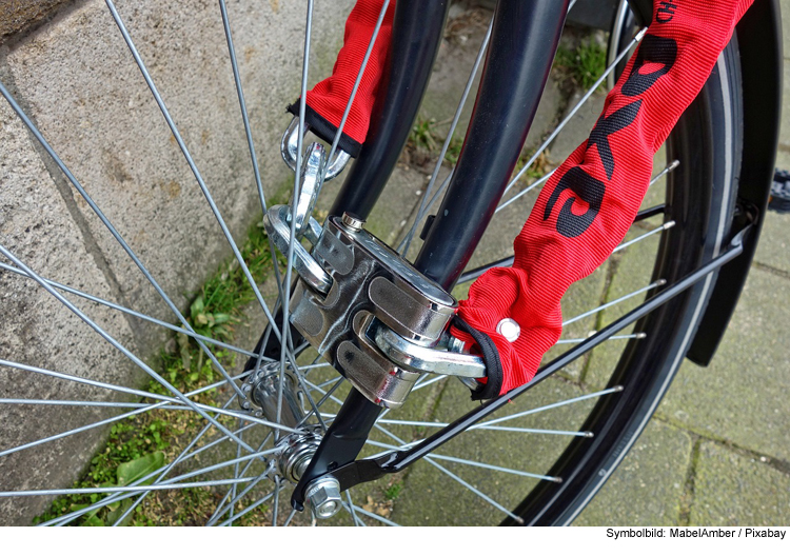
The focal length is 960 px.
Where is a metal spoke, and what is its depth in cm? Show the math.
Pixel: (484, 428)
Edges: (376, 421), (591, 434)
Span in the image = sqrt((591 - 376)**2 + (434 - 421)**2) = 215 px
True span ~ 14.8 cm
Distance from the camera = focal length * true span / span in the image = 960 * 14.8 / 215 = 66.1 cm
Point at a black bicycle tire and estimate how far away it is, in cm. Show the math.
Pixel: (675, 316)
Edges: (570, 522), (734, 38)
Span in the image = sqrt((734 - 570)**2 + (522 - 38)**2) = 511 px
True span ~ 35.4 cm
Distance from the camera = focal length * true span / span in the image = 960 * 35.4 / 511 = 66.5 cm
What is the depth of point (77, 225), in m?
0.65
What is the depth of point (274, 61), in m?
0.83
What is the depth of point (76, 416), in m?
0.70
